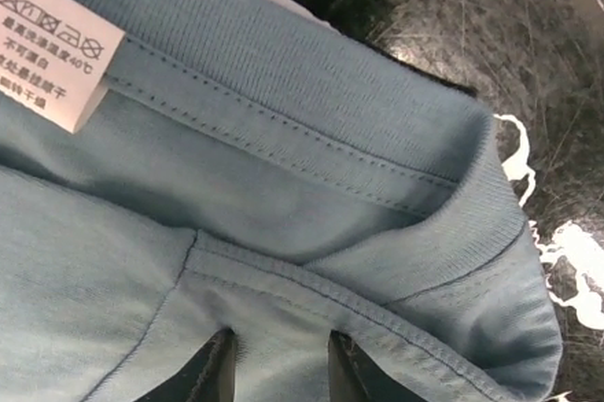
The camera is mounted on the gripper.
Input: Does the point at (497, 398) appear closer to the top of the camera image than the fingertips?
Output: no
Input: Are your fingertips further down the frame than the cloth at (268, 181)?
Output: yes
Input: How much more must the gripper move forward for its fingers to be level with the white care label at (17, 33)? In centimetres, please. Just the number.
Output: 1.2
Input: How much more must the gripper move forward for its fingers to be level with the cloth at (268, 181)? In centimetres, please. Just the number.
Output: 1.2
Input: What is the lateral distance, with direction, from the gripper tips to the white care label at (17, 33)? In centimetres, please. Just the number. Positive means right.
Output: -4.6
